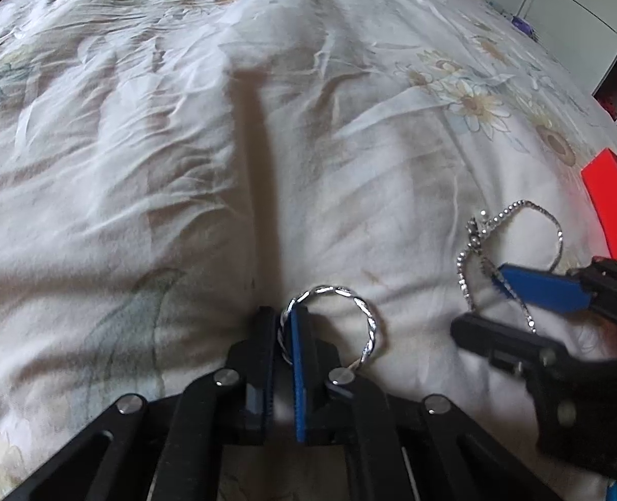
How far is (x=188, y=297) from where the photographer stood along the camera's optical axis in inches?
3.30

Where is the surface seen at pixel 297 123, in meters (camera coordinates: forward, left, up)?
(0.130, 0.004, 0.056)

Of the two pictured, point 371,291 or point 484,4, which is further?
point 484,4

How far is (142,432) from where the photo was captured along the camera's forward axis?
0.057 meters

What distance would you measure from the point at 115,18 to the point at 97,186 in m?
0.210

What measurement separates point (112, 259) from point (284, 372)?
0.065 metres

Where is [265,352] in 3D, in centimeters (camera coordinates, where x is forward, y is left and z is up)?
(8.8, 1.2, -3.0)

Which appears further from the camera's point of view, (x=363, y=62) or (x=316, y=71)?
(x=363, y=62)

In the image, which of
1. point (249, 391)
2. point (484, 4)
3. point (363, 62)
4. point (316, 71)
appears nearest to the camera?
point (249, 391)

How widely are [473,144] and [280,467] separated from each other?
20.0 cm

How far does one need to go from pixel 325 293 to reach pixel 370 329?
2.1cm

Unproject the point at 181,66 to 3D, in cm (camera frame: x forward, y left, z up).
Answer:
(12.3, 6.0, 8.9)

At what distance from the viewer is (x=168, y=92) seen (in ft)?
0.359

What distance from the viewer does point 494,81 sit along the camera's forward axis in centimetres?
24.4

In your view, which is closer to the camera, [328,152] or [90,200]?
[90,200]

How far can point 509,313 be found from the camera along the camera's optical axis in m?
0.125

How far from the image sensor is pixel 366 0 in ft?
0.915

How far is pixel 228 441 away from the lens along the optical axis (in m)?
0.065

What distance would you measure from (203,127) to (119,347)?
3.20 inches

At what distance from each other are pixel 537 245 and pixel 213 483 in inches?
7.31

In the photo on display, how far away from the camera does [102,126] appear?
10.7 cm

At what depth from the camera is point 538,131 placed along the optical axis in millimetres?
214

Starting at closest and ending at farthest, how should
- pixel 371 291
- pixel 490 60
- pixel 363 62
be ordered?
pixel 371 291 → pixel 363 62 → pixel 490 60
